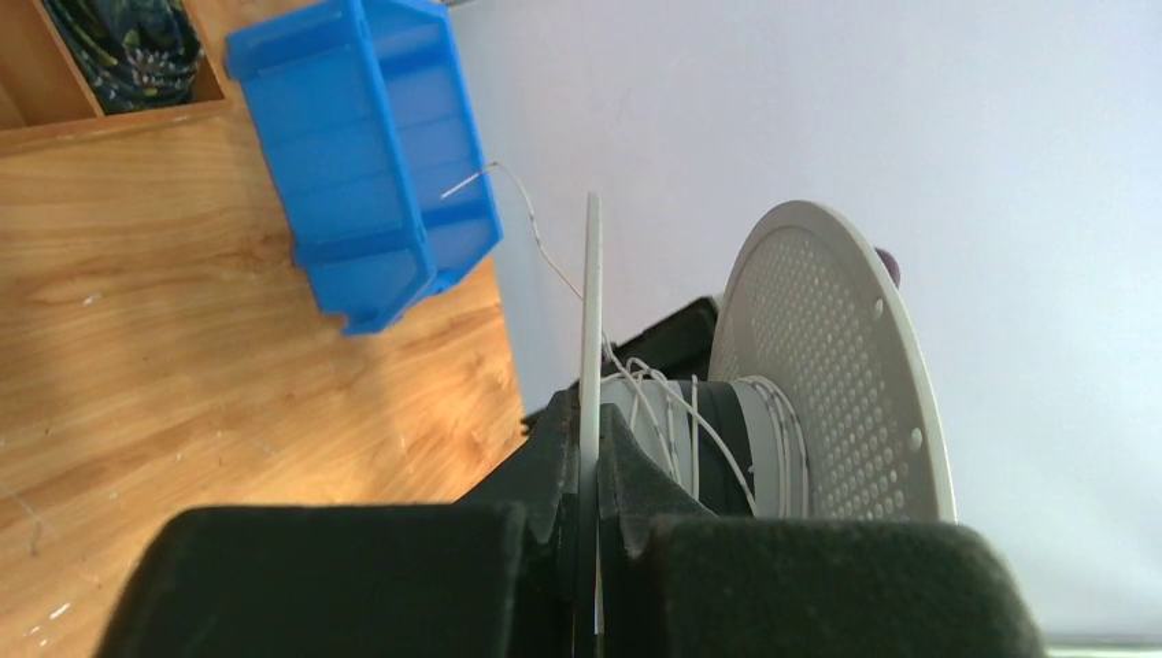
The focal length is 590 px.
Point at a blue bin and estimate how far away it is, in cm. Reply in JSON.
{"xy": [344, 67], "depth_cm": 39.2}
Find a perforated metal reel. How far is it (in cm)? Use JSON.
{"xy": [813, 332], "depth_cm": 16.0}
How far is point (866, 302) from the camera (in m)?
0.131
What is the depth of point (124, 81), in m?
0.287
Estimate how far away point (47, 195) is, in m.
0.292
